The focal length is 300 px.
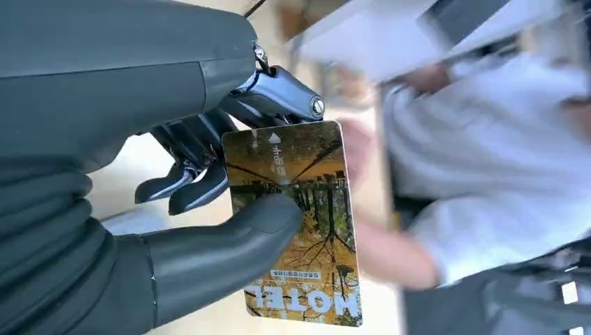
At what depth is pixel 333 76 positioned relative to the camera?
335mm

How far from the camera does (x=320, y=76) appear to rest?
342mm

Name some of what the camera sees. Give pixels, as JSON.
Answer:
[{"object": "card", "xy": [300, 223]}]
